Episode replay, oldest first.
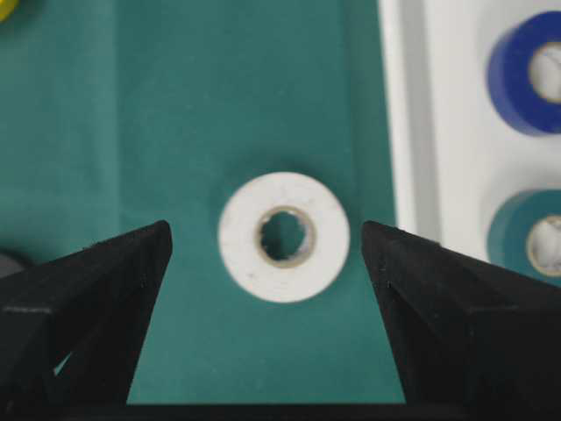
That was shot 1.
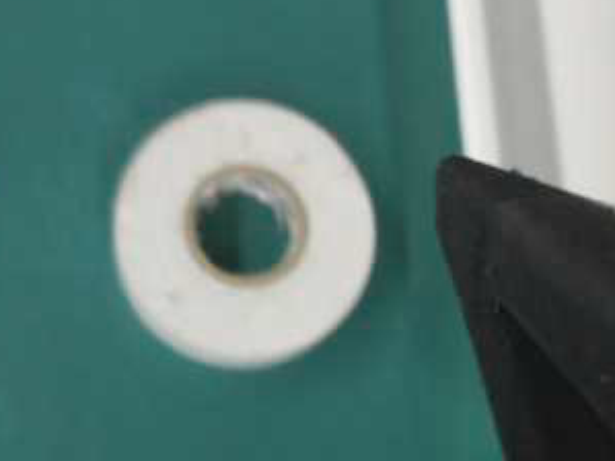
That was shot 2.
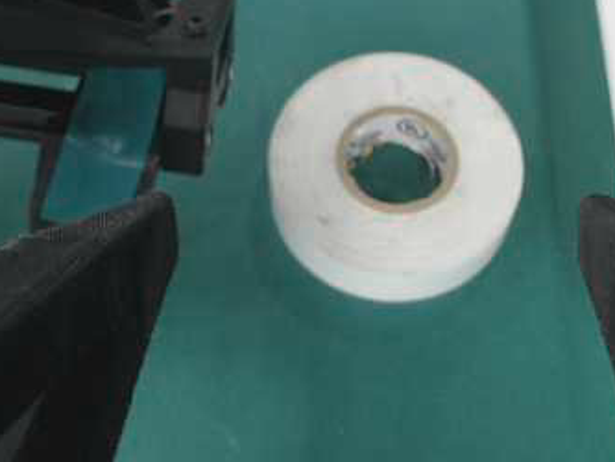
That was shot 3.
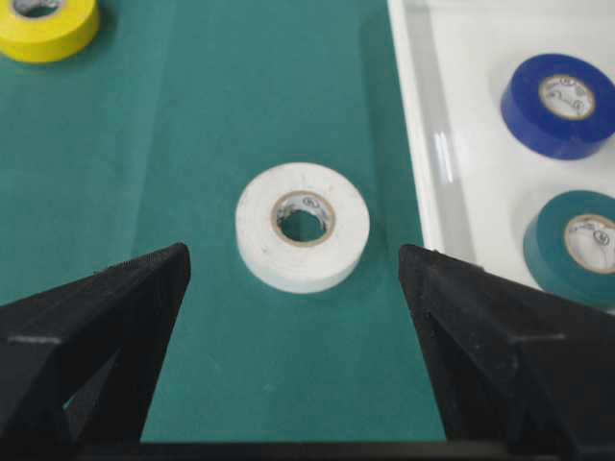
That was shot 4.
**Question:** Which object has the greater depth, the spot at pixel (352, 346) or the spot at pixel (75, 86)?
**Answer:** The spot at pixel (75, 86).

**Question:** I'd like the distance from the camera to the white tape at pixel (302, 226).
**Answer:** 36.0 centimetres.

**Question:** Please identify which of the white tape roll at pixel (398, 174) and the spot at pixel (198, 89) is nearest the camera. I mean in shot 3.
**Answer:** The spot at pixel (198, 89).

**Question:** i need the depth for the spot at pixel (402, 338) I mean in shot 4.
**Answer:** 33.5 centimetres.

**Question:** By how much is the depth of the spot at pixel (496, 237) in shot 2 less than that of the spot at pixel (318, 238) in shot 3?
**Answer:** 20.7 centimetres.

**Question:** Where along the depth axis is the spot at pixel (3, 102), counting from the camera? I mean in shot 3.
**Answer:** 26.1 centimetres.

